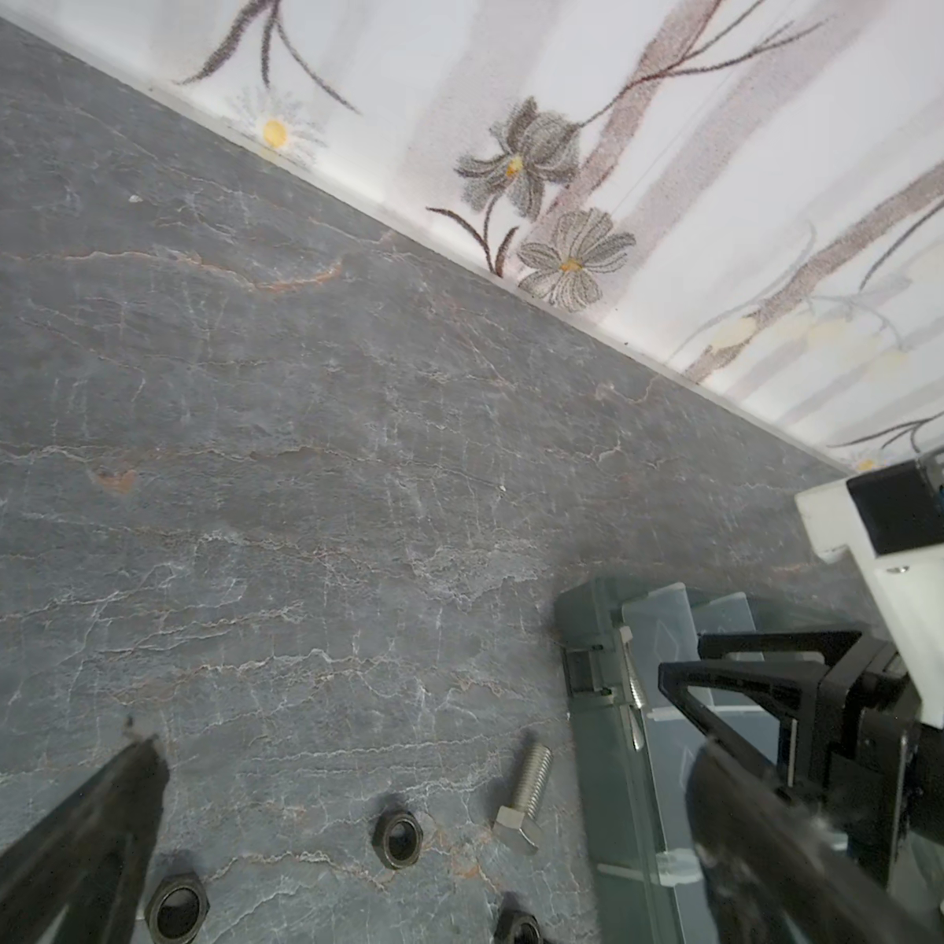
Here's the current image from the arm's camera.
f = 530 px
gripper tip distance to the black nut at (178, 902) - 18 cm.
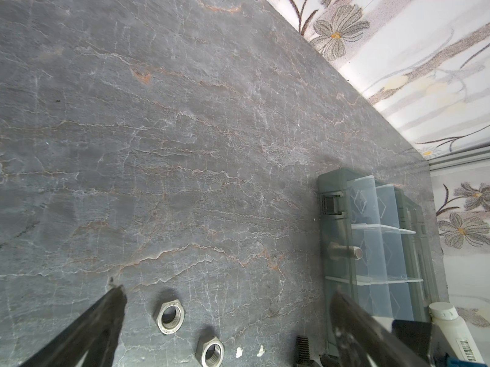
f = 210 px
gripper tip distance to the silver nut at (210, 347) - 14 cm.
